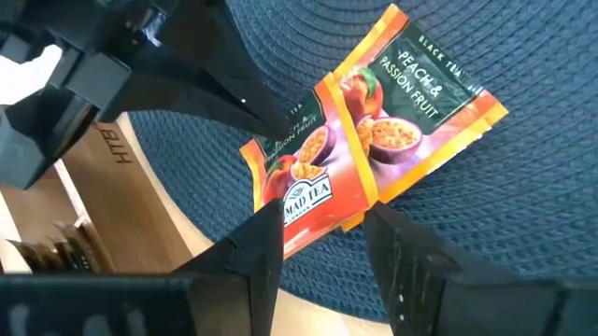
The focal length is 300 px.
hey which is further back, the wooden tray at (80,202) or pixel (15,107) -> wooden tray at (80,202)
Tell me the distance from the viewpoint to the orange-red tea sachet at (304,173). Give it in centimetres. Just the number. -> 14.3
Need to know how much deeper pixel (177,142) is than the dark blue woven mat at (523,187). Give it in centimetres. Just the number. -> 8.1
